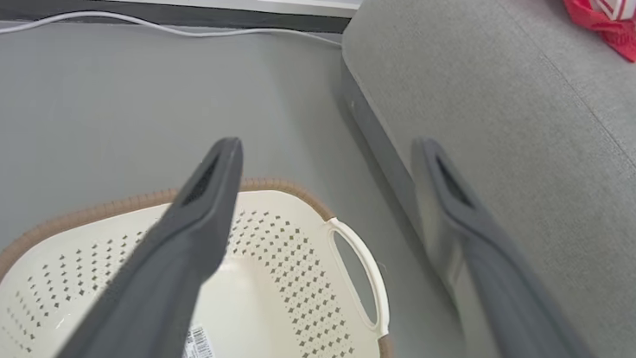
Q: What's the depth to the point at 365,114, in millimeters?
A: Approximately 550 millimeters
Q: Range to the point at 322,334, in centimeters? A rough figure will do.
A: Approximately 41 centimeters
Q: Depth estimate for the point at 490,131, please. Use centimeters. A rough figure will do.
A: Approximately 41 centimeters
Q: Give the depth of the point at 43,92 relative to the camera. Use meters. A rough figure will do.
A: Approximately 0.44 meters
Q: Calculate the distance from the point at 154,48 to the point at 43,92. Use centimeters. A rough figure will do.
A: Approximately 15 centimeters
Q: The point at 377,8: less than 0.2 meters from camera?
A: No
